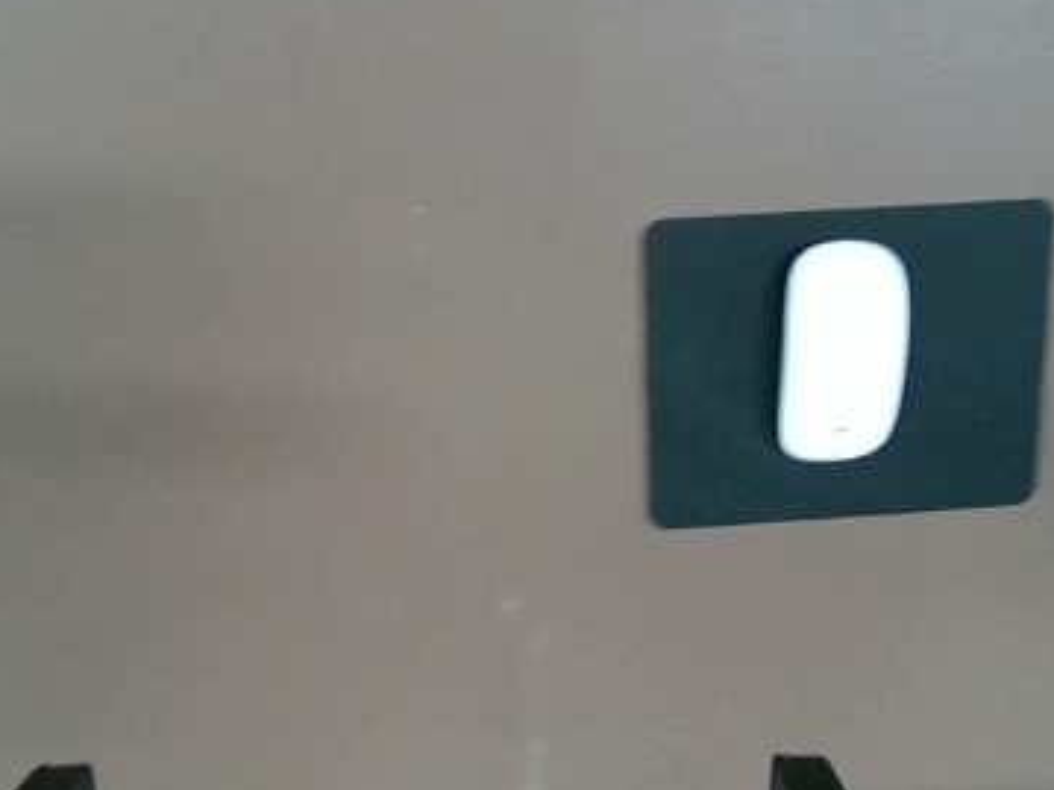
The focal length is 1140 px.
open gripper how much for the white mouse? Give it in millimetres. Just the number.
63
What is the real-world size of the white mouse at its longest? Give it in millimetres. Just the number.
109
